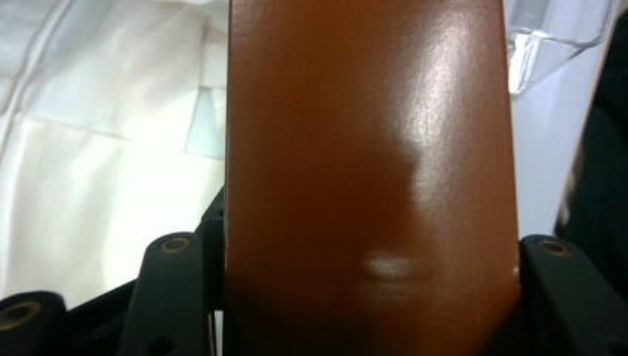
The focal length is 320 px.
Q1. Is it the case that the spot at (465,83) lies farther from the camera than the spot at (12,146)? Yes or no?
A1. No

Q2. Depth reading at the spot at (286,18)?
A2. 74 millimeters

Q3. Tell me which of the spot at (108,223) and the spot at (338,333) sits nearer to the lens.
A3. The spot at (338,333)

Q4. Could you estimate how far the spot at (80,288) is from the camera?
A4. 235 millimeters

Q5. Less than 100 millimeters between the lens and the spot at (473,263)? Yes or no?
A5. Yes

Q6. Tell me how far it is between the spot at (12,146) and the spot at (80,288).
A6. 109 millimeters

